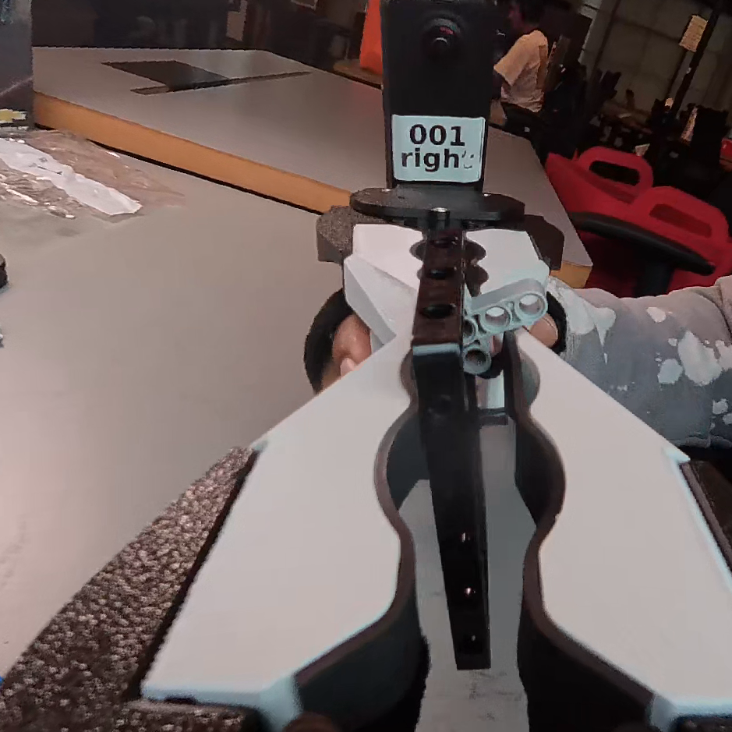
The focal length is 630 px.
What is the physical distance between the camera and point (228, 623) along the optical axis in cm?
7.3

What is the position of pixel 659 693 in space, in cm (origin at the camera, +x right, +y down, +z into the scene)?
(3.0, 3.3, 5.8)

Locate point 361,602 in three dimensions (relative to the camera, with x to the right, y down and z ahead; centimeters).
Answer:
(0.0, 2.8, 7.3)

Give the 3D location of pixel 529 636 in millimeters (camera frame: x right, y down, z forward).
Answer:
(19, 32, 69)

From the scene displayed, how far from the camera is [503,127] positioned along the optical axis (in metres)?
3.48

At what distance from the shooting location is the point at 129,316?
435mm

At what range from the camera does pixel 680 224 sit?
101.6 centimetres

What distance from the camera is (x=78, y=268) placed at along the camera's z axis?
47.9 cm

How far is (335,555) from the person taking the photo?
0.08 m

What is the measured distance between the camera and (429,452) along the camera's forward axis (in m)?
0.12

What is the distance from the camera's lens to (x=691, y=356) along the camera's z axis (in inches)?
14.57

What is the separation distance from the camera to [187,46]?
420.0cm
